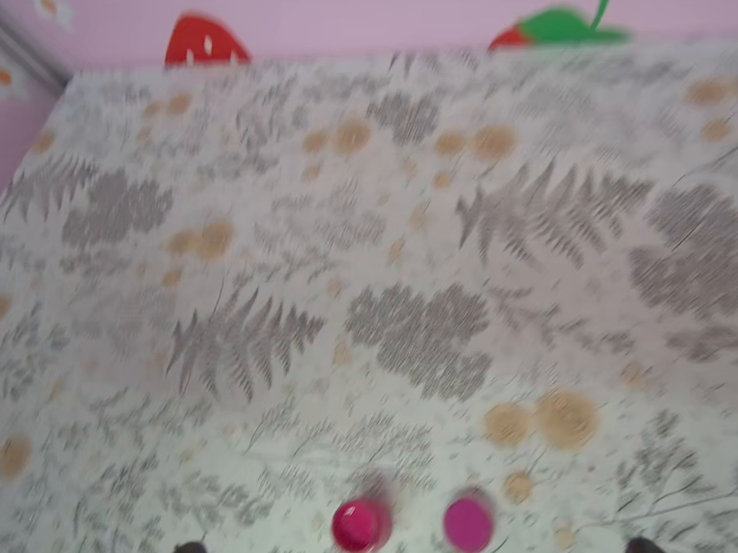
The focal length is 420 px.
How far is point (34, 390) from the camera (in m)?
0.396
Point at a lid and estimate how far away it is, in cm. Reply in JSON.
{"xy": [467, 525], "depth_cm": 27.5}
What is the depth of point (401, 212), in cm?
38.0
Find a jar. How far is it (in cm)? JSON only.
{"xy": [358, 525], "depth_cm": 28.5}
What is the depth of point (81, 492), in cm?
34.9
